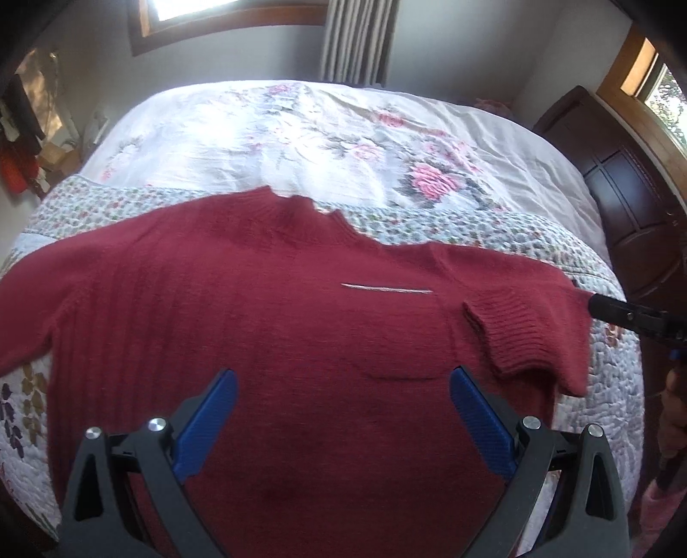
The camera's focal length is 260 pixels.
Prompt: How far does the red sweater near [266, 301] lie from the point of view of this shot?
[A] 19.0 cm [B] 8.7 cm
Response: A

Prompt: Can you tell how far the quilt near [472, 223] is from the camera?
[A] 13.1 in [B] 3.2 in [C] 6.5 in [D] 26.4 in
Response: A

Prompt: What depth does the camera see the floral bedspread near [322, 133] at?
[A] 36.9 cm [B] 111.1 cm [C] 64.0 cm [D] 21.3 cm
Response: C

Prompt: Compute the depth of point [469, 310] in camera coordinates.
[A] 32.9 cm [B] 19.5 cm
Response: B

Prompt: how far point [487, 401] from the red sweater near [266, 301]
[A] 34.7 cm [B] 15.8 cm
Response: B

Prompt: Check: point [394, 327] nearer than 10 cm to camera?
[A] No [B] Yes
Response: A

